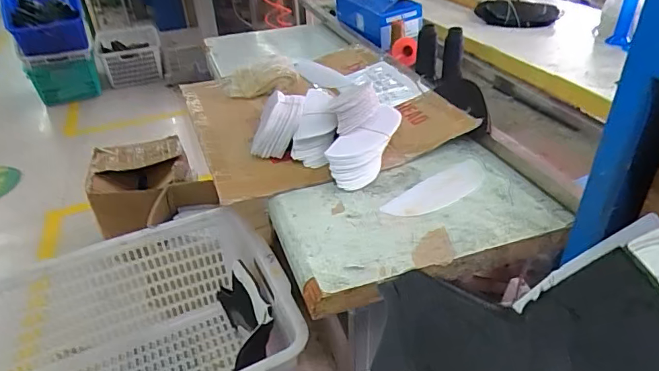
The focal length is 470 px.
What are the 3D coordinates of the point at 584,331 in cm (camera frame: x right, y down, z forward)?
(15.1, 8.6, 27.7)

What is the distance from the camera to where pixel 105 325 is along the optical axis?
0.97m

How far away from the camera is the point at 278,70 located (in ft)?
3.48

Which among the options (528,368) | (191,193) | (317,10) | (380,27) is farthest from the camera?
(317,10)

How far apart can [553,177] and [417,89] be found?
1.202 feet

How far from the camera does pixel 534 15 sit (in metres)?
1.25

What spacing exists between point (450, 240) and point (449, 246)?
0.01 metres

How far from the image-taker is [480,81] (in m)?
1.06

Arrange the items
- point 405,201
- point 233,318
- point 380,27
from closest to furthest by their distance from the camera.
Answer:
1. point 405,201
2. point 233,318
3. point 380,27

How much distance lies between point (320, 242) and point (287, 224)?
66mm

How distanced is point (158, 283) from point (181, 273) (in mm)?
51

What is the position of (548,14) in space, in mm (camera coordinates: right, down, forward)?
(582, -455, 1246)

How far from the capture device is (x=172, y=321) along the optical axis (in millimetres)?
1032

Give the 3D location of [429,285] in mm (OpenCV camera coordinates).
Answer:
(75, 75, 352)

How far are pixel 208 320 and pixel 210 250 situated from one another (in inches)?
6.45

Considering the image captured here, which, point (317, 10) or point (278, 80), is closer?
point (278, 80)

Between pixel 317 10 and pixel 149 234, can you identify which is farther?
pixel 317 10

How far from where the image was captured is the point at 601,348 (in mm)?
268

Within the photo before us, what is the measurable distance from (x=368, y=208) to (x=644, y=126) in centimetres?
38.0

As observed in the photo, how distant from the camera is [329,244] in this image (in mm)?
660

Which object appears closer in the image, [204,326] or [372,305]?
[372,305]

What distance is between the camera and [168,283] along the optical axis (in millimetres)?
1008

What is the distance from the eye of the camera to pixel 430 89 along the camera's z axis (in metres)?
0.99
